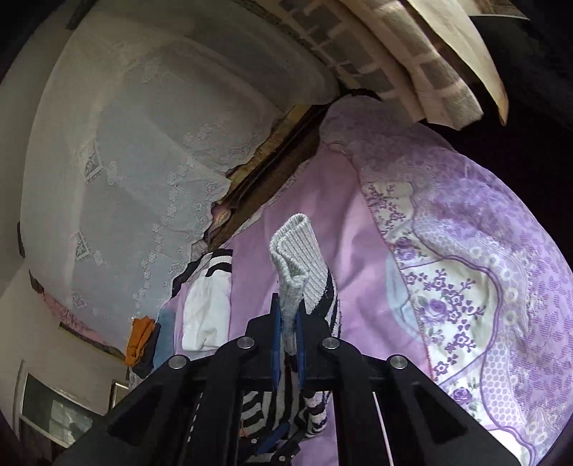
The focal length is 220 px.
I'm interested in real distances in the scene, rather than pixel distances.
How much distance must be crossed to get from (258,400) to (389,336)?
0.209 meters

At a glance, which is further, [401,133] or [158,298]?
[158,298]

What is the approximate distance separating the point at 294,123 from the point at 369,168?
0.332 metres

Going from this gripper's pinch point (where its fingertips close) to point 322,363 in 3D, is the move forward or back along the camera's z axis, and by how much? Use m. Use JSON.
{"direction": "back", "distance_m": 0.060}

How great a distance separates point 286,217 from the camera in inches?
17.54

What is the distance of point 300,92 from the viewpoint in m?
0.493

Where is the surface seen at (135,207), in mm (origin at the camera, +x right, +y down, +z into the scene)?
(-546, -133, 649)

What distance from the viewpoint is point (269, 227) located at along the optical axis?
47.7 centimetres

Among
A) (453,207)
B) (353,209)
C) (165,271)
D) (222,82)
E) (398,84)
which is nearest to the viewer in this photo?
(398,84)

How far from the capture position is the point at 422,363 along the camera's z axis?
15.7 cm

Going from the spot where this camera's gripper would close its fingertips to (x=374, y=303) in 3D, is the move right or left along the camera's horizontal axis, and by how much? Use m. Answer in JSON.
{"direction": "right", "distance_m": 0.098}

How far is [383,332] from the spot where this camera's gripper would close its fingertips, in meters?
0.141

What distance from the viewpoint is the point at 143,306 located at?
906 millimetres

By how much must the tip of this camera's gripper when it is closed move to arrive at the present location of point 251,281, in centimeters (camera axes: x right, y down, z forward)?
(-7.7, 4.2, 32.8)

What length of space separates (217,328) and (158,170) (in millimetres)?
493

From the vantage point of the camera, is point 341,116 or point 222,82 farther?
point 222,82

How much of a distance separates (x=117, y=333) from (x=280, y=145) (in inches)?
54.28

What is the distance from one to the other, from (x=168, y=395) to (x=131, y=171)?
758 millimetres

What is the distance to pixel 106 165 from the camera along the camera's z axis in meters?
0.536

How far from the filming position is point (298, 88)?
0.486m

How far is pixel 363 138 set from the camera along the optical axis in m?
0.341

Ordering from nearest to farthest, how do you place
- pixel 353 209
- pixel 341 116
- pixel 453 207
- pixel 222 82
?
pixel 453 207 < pixel 353 209 < pixel 341 116 < pixel 222 82

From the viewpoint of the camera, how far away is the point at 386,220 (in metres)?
0.272

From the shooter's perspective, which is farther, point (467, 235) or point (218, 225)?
point (218, 225)

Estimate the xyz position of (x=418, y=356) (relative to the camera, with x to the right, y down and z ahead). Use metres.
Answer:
(0.124, 0.107, 0.165)

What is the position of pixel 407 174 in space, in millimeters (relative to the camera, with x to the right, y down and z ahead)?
(166, -97, 263)

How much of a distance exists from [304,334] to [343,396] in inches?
1.44
